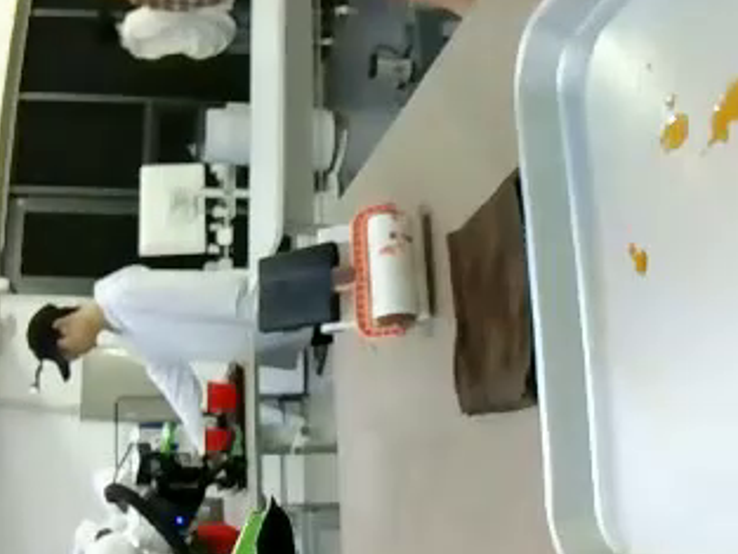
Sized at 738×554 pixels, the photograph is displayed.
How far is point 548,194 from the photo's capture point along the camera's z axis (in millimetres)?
543

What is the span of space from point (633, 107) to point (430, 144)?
38.9 cm

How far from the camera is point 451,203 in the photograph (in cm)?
77.3

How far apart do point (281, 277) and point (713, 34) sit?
1.804 ft

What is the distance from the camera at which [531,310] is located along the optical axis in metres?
0.580

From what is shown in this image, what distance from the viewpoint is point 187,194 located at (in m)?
5.414

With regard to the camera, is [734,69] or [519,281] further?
[519,281]

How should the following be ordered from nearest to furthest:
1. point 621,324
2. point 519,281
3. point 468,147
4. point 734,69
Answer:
point 734,69 → point 621,324 → point 519,281 → point 468,147

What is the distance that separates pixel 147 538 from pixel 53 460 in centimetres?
499.6

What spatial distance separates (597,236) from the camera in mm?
507

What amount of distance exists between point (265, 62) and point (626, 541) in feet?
6.558

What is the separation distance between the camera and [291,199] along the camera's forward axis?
2085mm

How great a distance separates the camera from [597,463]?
0.496 meters

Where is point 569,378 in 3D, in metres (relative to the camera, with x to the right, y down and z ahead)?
(0.122, 0.062, 0.513)

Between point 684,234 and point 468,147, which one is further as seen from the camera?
point 468,147

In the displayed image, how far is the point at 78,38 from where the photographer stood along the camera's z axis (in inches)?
267.36

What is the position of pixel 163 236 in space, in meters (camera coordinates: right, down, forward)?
(-1.297, -0.253, 5.339)

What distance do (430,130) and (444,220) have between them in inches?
4.10

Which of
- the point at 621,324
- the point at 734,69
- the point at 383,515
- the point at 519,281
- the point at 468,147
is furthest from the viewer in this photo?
the point at 383,515

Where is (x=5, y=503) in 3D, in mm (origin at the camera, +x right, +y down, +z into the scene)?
(-2472, 1551, 5390)

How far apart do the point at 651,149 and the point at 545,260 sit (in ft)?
0.372

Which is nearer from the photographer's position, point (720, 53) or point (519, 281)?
point (720, 53)

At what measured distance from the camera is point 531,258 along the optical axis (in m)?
0.538
